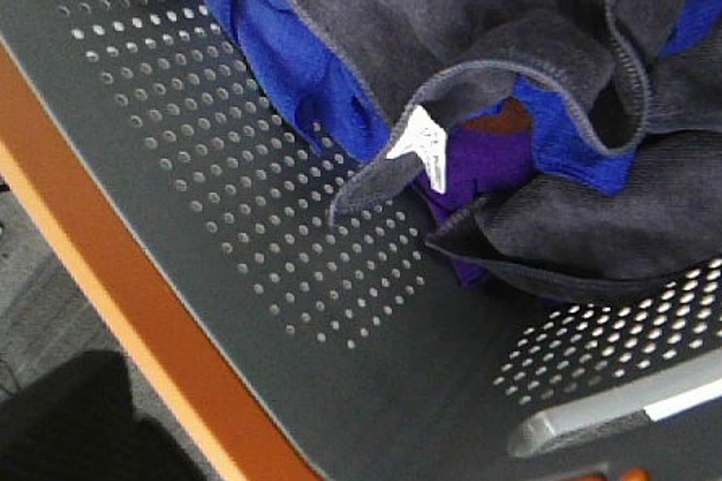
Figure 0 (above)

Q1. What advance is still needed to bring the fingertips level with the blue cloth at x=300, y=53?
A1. About 11 in along the axis.

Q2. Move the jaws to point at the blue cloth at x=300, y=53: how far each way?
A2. Shift 3 in to the left and 0 in up.

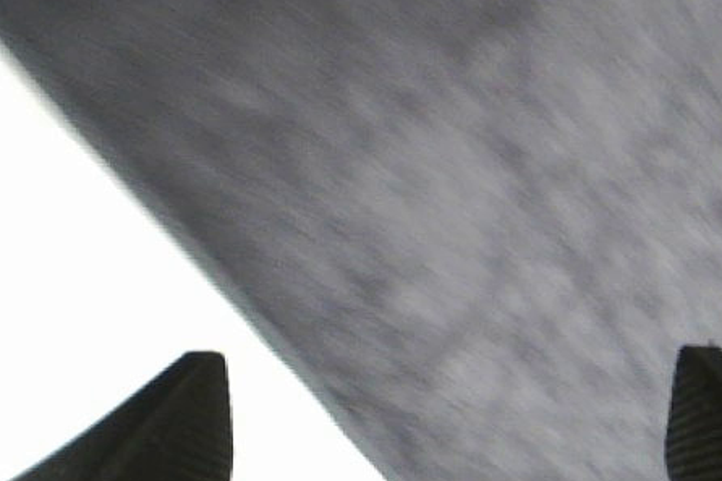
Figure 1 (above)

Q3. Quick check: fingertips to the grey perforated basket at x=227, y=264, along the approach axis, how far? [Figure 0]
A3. Estimated 7 in.

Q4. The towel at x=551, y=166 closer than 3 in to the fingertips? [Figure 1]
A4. No

